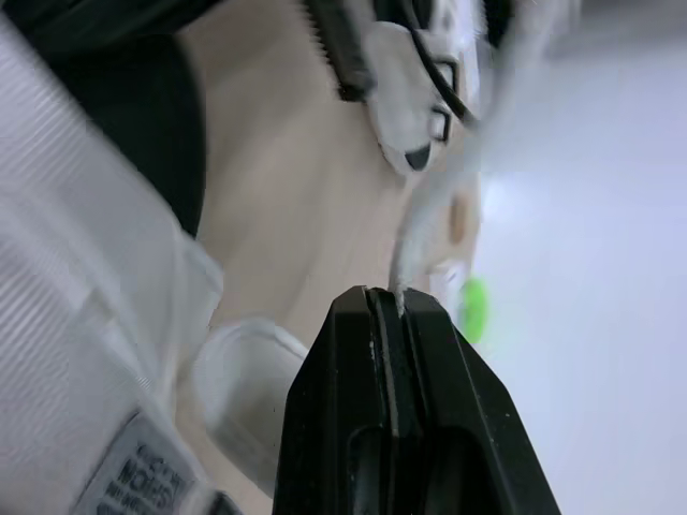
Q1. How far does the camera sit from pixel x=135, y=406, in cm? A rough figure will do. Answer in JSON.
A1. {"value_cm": 8}

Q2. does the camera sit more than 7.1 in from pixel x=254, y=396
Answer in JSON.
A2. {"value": false}

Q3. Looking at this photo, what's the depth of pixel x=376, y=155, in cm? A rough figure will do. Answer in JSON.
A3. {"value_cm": 35}

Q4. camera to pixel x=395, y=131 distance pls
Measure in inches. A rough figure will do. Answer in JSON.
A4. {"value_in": 13}

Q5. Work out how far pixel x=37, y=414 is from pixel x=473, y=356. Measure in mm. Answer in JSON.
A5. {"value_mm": 71}

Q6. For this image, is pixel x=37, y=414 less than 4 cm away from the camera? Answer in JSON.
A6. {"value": false}

